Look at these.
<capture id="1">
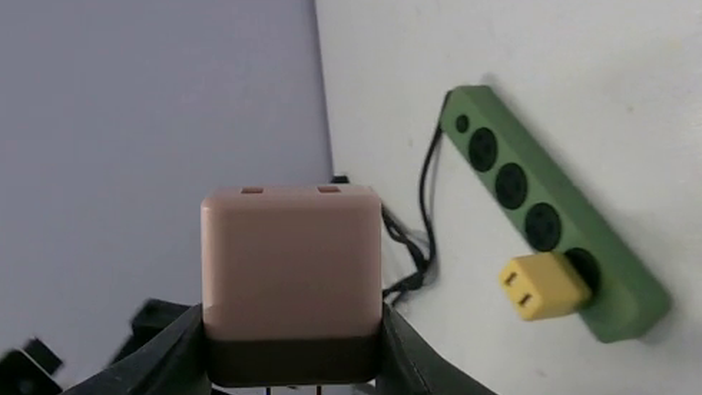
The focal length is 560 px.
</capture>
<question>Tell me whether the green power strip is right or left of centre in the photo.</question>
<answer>right</answer>
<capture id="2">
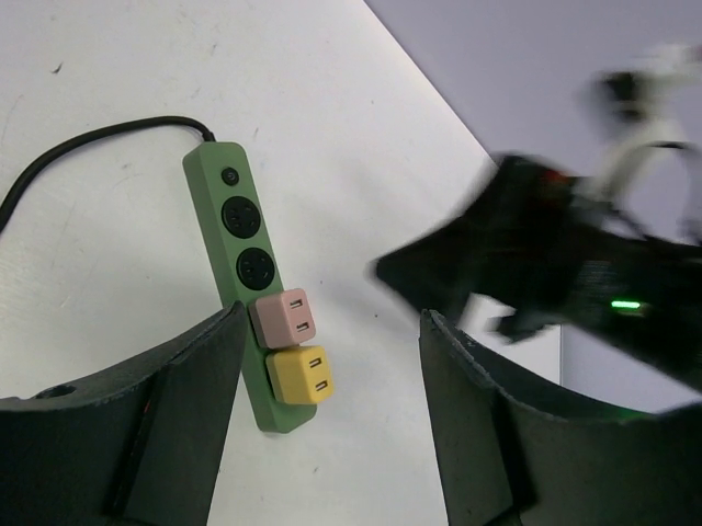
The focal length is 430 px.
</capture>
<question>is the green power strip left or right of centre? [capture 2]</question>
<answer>left</answer>
